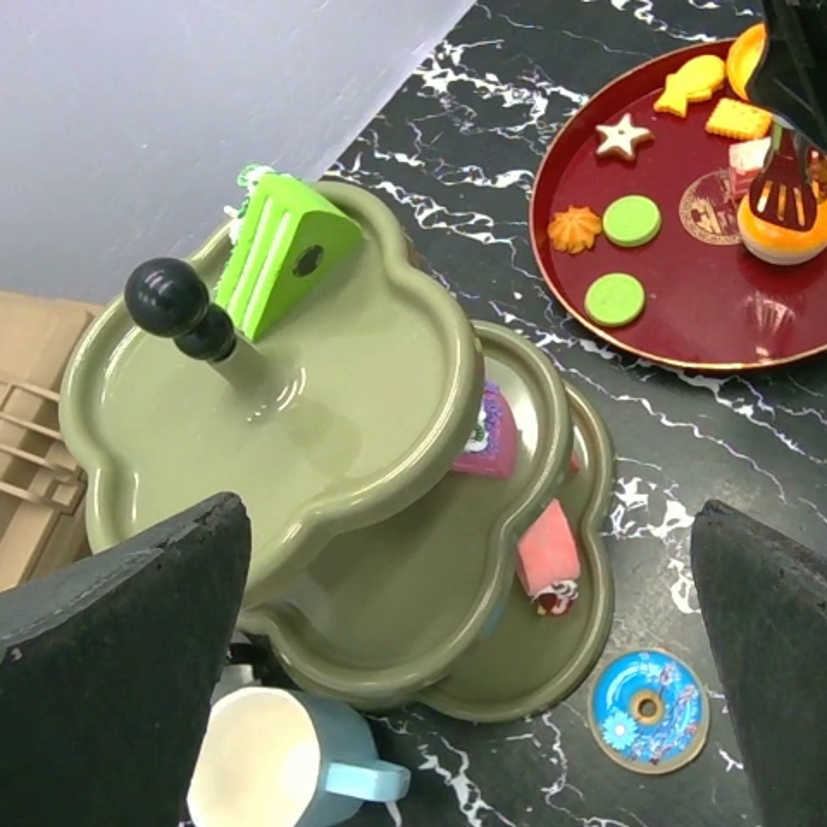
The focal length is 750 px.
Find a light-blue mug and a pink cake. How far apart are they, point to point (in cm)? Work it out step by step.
Light-blue mug: at (286, 774), depth ≈ 39.5 cm
Pink cake: at (490, 452), depth ≈ 37.8 cm
Gap across the image ≈ 20.4 cm
Depth gap = 39.5 − 37.8 = 1.7 cm
Total distance = √(gap across the image² + depth gap²) = √(20.4² + 1.7²) = 20.5 cm
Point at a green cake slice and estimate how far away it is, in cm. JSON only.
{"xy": [297, 240], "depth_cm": 31.2}
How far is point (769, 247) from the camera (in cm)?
51.8
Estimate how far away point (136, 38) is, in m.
0.57
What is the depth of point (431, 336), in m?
0.31
